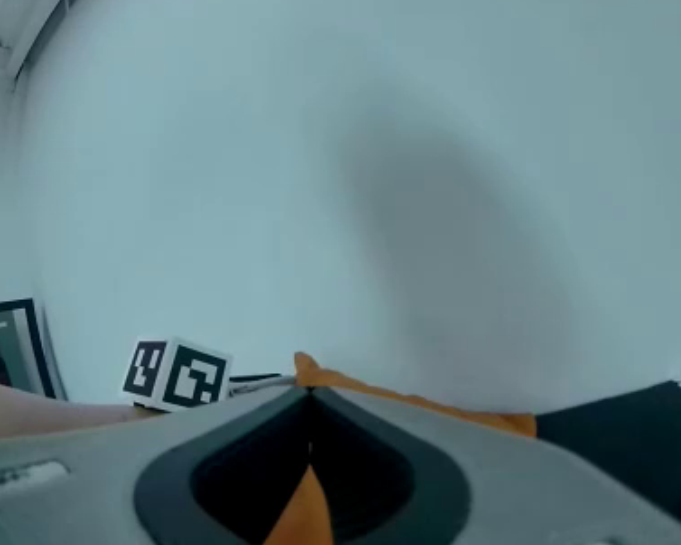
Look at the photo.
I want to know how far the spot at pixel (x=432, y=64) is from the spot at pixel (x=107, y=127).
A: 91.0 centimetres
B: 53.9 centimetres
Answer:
A
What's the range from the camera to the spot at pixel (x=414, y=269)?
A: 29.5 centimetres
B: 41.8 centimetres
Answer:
B
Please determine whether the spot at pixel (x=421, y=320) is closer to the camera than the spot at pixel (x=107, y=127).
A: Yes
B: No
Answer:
A
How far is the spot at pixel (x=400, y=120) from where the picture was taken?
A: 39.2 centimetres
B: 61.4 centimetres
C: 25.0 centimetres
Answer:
A
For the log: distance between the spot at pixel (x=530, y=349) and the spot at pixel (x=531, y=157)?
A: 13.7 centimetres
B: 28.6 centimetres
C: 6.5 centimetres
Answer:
B
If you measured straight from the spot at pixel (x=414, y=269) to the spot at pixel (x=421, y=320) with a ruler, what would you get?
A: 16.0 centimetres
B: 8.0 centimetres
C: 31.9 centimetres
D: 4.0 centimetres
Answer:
B
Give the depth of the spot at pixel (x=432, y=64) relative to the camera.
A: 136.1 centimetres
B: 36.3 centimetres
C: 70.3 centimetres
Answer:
B
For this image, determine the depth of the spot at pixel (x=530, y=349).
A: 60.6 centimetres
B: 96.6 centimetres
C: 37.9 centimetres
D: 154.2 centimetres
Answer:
C
